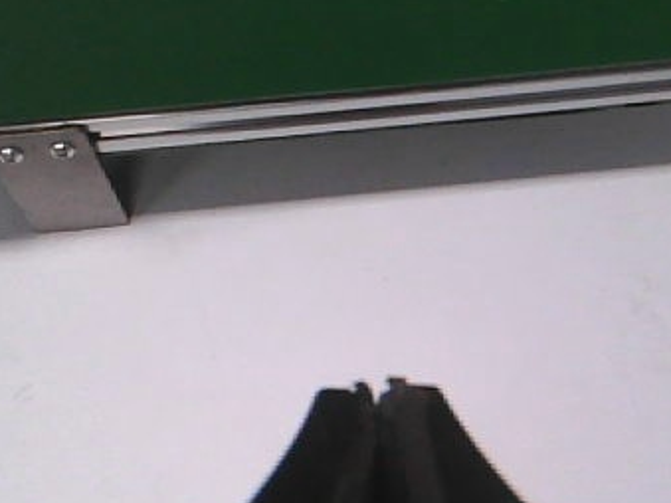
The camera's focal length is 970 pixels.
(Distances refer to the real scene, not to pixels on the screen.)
Prompt: Can you measure pixel x=179, y=480 to pixel x=315, y=383? No need to be exact.
Response: 55mm

Prompt: Could you tell me how far apart pixel x=317, y=84 and pixel x=642, y=464 really are? No need to be exact.
Response: 164mm

Prompt: Next, the distance between pixel x=137, y=410 and pixel x=347, y=379. No need to be exact.
Response: 72mm

Prompt: For this image, determine the depth of pixel x=315, y=383. No need to be exact.
Response: 336mm

Prompt: Compute the depth of pixel x=347, y=379 in camera coordinates. No need to be exact.
Response: 336mm

